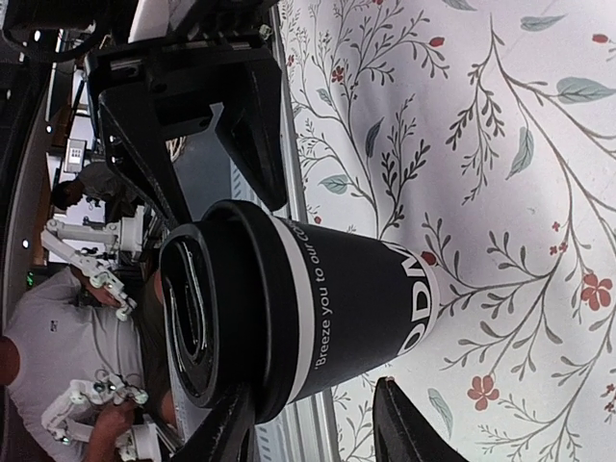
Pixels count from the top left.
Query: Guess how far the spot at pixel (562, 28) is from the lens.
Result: ~4 in.
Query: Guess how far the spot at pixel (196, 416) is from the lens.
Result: ~19 in.
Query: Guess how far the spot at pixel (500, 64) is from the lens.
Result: ~5 in.
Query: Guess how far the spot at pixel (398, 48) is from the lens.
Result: ~8 in.
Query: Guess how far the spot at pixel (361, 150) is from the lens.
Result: ~9 in.
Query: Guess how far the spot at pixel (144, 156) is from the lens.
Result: ~5 in.
